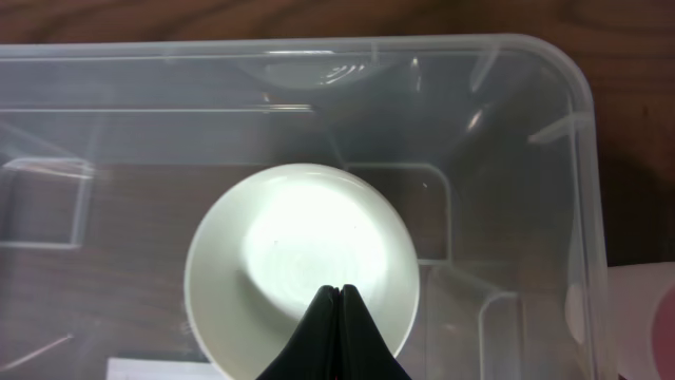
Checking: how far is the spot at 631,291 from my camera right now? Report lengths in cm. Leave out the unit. 16.5
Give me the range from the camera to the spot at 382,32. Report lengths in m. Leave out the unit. 0.273
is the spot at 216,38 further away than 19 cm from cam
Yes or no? Yes.
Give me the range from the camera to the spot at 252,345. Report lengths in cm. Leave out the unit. 19.0
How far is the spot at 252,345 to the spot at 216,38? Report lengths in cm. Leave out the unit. 23.9
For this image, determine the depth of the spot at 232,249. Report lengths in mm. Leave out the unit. 196
